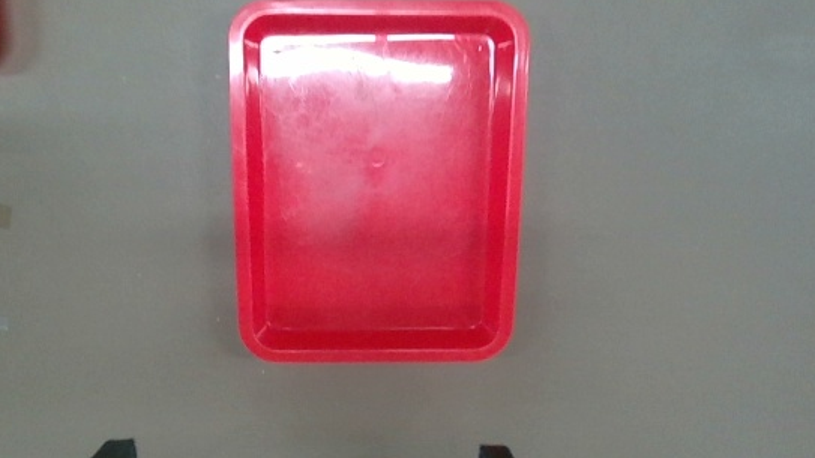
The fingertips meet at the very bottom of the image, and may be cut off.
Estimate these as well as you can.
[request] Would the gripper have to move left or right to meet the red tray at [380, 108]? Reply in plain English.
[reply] It's right for the red tray at [380, 108].
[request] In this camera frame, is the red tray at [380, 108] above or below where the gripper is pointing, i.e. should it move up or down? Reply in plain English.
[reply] It's up.
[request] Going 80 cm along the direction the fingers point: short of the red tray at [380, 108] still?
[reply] No
